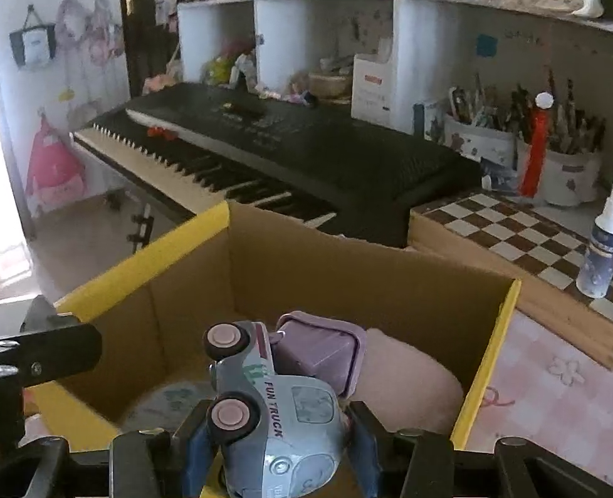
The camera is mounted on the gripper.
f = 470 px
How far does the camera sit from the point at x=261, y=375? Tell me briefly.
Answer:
The distance between the lens and the point at x=261, y=375 is 4.7 in.
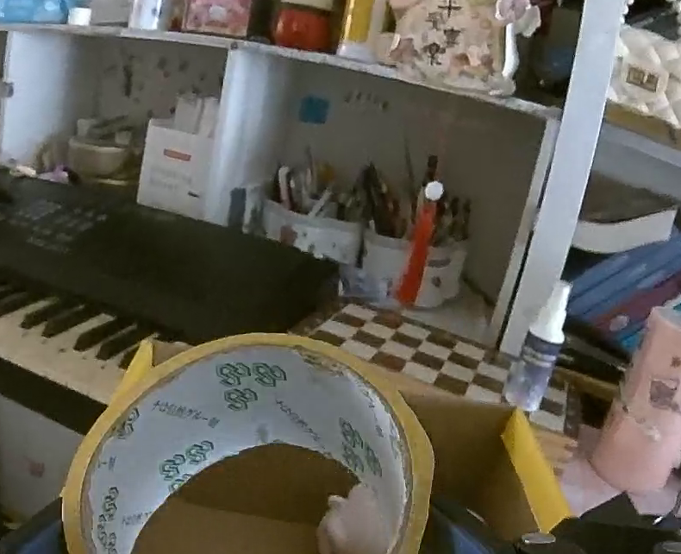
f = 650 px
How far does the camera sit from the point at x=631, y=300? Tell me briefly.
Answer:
The distance between the lens and the point at x=631, y=300 is 27.3 in.
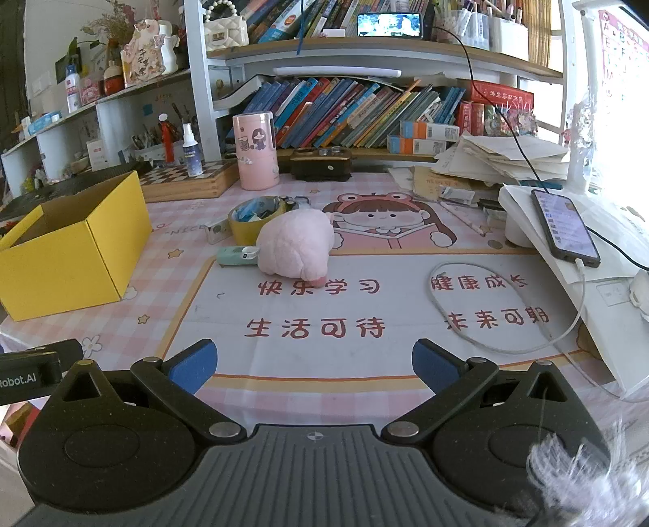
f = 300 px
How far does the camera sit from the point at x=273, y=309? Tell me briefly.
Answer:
The distance between the lens and the point at x=273, y=309 is 12.1 in.
